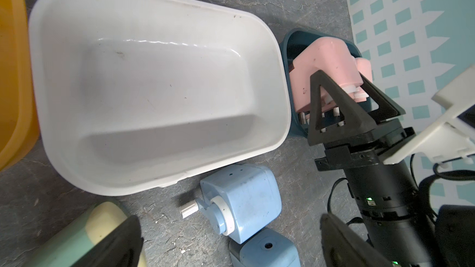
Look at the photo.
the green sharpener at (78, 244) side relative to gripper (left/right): left
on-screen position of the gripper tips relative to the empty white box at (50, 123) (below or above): below
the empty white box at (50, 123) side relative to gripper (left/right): left
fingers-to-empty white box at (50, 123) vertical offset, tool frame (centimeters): 3.3 up
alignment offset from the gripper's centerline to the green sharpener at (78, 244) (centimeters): 9.3 left / 2.5 down
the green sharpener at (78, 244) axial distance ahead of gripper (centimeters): 0.7
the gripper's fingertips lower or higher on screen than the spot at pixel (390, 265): higher
